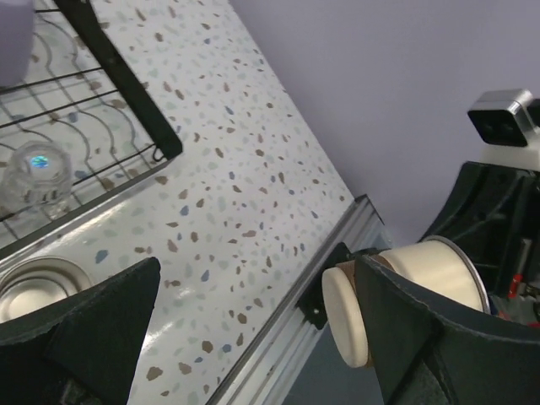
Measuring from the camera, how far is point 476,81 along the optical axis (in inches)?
24.39

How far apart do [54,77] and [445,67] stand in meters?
0.665

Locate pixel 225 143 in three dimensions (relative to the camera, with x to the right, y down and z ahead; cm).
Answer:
(-9.1, -11.3, 60.0)

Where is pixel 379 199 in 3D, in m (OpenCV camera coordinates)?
(0.268, -0.014, 0.849)

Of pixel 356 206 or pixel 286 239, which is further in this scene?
pixel 356 206

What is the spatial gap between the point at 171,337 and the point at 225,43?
0.578 metres

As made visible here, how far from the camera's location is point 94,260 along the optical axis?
0.395 m

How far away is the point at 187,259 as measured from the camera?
1.562ft

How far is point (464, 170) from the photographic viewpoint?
0.278 m

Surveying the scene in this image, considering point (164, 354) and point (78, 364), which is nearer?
point (78, 364)

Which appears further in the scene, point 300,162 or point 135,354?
point 300,162

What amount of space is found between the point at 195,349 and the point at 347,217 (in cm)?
46.7

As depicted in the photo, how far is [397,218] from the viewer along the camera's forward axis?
847mm

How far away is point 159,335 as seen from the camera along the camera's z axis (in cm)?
41.6

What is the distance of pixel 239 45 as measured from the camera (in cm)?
71.9

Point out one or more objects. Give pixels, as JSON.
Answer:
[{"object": "clear glass tumbler", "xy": [38, 173]}]

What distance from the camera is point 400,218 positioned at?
2.768 ft

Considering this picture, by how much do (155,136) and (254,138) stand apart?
22.8cm
